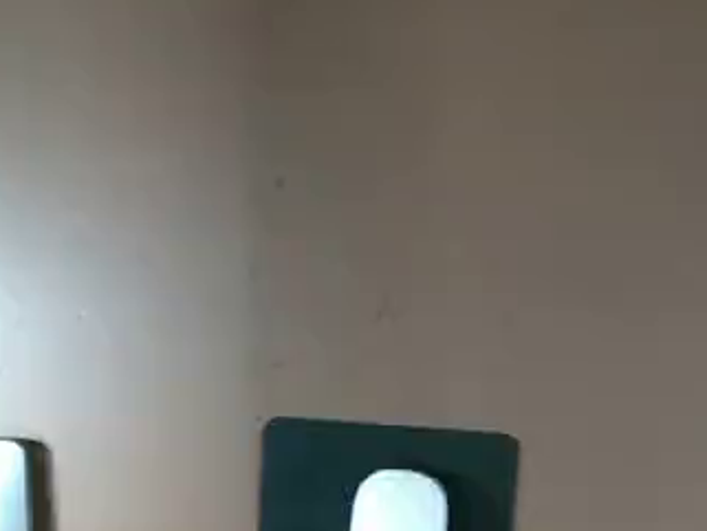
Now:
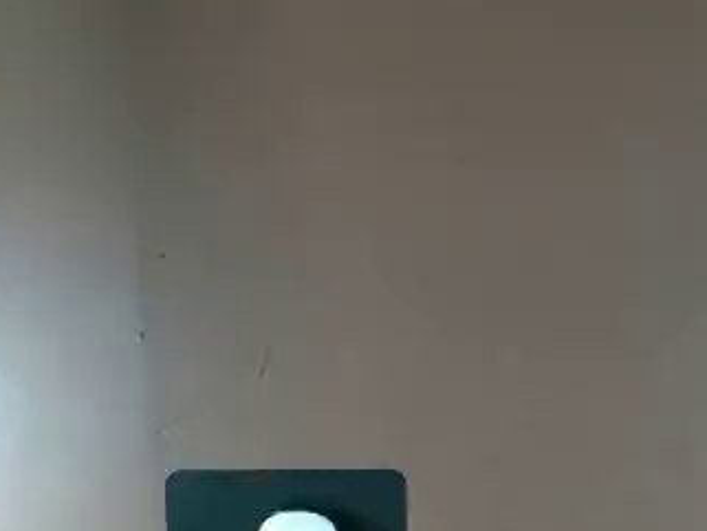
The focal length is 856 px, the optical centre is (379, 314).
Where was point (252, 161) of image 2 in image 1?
[388, 90]
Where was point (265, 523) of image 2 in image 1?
[367, 481]
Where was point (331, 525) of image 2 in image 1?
[439, 489]
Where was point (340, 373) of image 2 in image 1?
[462, 328]
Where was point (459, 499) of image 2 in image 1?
[576, 473]
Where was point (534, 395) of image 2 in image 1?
[669, 370]
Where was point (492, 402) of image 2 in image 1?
[623, 373]
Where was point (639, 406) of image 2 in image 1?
out of view
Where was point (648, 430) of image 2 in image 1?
out of view
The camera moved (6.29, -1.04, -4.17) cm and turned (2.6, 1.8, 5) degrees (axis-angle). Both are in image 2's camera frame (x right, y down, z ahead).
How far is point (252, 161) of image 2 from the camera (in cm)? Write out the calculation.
In image 1: (388, 90)
Lens distortion: small
Corrected for the turn = (388, 90) rotated by (-2.6, -1.8, -5) degrees = (344, 132)
Shift in x = 344 - 252 = 92 px
Pixels from centre = 344 - 379 = -35 px
Depth = (focal length × move right - pixels from centre × move ahead) / shift = (856 × 6.29 - (-35) × (-4.17)) / 92 = (5384.24 - 145.95) / 92 = 5238.29 / 92 = 56.9 cm
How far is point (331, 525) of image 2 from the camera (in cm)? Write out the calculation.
In image 1: (439, 489)
Lens distortion: small
Corrected for the turn = (439, 489) rotated by (-2.6, -1.8, -5) degrees = (429, 525)
Shift in x = 429 - 331 = 98 px
Pixels from centre = 429 - 379 = 50 px
Depth = (focal length × move right - pixels from centre × move ahead) / shift = (856 × 6.29 - 50 × (-4.17)) / 98 = (5384.24 - (-208.5)) / 98 = 5592.74 / 98 = 57.1 cm
